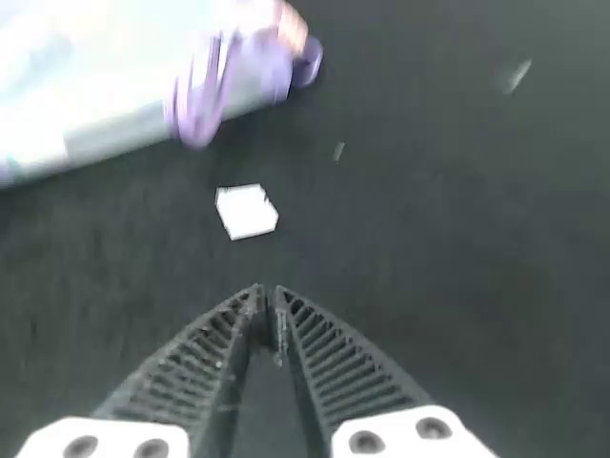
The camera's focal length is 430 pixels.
> From where this photo was taken, how far away is the spot at [537, 14]?
0.308 meters
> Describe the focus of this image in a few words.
Soft and somewhat blurry
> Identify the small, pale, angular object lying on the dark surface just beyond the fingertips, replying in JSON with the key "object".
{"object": "small white block"}
> Out of the spot at [126, 322] and the small white block seen at [246, 211], which is closer in?
The spot at [126, 322]
> Is the spot at [434, 144] at less than 0.6 meters from the camera? Write 1 for yes and 0 for no.
1
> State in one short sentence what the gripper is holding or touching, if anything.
The gripper is not holding anything.
